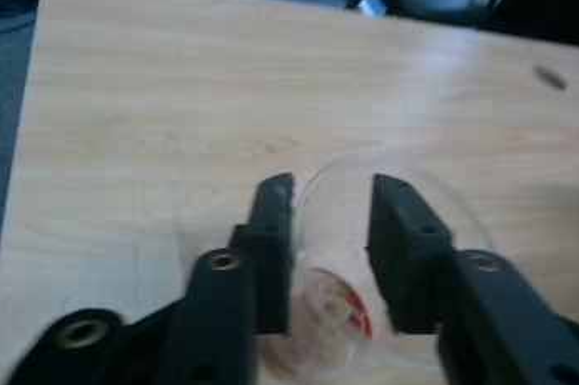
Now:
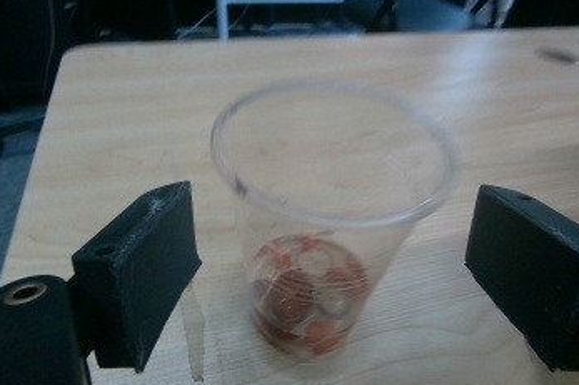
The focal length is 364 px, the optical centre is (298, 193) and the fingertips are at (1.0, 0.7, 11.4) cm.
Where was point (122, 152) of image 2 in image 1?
[122, 127]
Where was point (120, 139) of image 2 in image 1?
[120, 109]
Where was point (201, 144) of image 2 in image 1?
[207, 129]
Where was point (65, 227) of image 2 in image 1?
[65, 217]
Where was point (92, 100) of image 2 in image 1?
[85, 49]
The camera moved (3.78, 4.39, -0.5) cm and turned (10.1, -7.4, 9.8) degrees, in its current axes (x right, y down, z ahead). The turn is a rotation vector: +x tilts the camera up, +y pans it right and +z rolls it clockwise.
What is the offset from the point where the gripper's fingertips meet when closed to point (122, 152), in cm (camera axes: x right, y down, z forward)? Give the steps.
Match in image 1: (122, 127)
Lens distortion: small
Corrected for the turn = (122, 127) rotated by (-10.1, 7.4, -9.8) degrees = (175, 218)
Parallax in y = 218 − 152 = 66 px
Pixels from centre = 218 − 193 = 25 px
Depth = (focal length × move down − pixels from centre × move ahead) ÷ parallax = (364 × 4.39 − 25 × (-0.5)) ÷ 66 = (1597.96 − (-12.5)) ÷ 66 = 1610.46 ÷ 66 = 24.4 cm
Right of the camera = (x − centre x) × depth ÷ focal length = (122 − 298) × 24.4 ÷ 364 = -11.8 cm
Down from the camera = (y − centre y) × depth ÷ focal length = (152 − 193) × 24.4 ÷ 364 = -2.7 cm
From the fingertips = (right, down, depth) − fingertips = (-11.8, -2.7, 24.4) − (1.0, 0.7, 11.4) = (-12.8, -3.4, 13.0) cm
Is that point where the fingertips would close? no
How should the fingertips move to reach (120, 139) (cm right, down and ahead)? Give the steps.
Match in image 1: (120, 109)
Lens distortion: small
Corrected for the turn = (120, 109) rotated by (-10.1, 7.4, -9.8) degrees = (172, 202)
Parallax in y = 202 − 139 = 63 px
Pixels from centre = 202 − 193 = 9 px
Depth = (focal length × move down − pixels from centre × move ahead) ÷ parallax = (364 × 4.39 − 9 × (-0.5)) ÷ 63 = (1597.96 − (-4.5)) ÷ 63 = 1602.46 ÷ 63 = 25.4 cm
Right of the camera = (x − centre x) × depth ÷ focal length = (120 − 298) × 25.4 ÷ 364 = -12.4 cm
Down from the camera = (y − centre y) × depth ÷ focal length = (139 − 193) × 25.4 ÷ 364 = -3.8 cm
From the fingertips = (right, down, depth) − fingertips = (-12.4, -3.8, 25.4) − (1.0, 0.7, 11.4) = (-13.4, -4.5, 14.0) cm
Is that point where the fingertips would close? no
